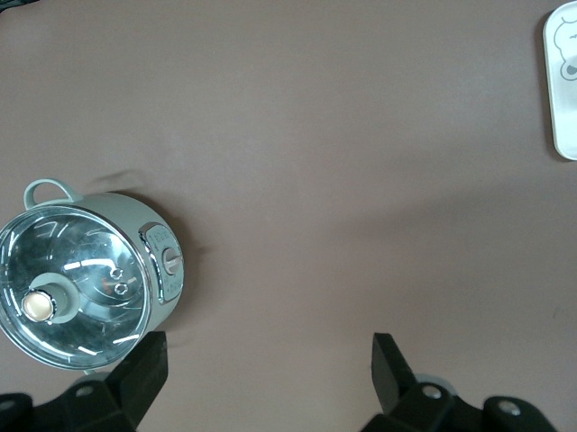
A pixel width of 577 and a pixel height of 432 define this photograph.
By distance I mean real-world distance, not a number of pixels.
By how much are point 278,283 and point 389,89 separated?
360mm

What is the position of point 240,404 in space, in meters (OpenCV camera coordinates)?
(-0.095, 0.344, 0.645)

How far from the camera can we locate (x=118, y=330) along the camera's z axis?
1.815 ft

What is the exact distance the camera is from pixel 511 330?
580 mm

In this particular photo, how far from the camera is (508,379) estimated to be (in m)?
0.59

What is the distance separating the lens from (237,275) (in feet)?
1.98

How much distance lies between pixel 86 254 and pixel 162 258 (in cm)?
14.7

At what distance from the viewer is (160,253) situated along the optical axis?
504mm

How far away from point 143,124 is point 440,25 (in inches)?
19.06

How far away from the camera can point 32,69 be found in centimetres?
57.0

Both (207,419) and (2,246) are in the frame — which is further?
(207,419)

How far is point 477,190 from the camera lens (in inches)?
21.53

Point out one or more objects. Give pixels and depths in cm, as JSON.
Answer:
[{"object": "cooker", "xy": [86, 283], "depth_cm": 55.2}, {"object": "tray", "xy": [561, 81], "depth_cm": 50.8}]

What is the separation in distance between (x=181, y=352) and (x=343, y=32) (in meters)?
0.61

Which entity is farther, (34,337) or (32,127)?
(32,127)

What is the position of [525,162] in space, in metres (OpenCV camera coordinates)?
(0.361, -0.089, 0.534)

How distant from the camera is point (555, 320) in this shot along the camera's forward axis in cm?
57.1

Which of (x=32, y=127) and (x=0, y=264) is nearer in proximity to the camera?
(x=0, y=264)
